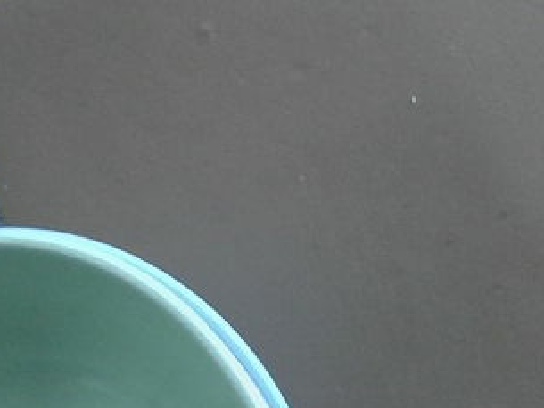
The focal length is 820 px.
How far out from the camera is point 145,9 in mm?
232

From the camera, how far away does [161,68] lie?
0.231 metres

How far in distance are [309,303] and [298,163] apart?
0.125 feet

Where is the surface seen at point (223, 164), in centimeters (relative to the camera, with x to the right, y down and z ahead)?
(-1.3, -1.1, 22.8)

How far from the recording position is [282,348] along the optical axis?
0.224 m

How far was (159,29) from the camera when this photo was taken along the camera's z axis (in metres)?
0.231

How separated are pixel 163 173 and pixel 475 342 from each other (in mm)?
95

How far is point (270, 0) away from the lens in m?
0.228

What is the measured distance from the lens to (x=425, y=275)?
8.69 inches

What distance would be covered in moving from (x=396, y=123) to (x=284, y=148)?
0.102 ft

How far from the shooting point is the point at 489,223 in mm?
219

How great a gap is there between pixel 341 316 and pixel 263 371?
0.084 ft

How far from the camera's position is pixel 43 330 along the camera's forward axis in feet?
0.697

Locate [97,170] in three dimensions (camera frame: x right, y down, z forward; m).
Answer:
(-0.050, -0.010, 0.232)

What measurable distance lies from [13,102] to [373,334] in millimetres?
121

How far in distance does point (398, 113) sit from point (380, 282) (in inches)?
1.80

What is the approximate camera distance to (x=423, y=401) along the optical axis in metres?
0.220

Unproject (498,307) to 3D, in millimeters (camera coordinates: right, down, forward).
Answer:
(59, 27, 219)
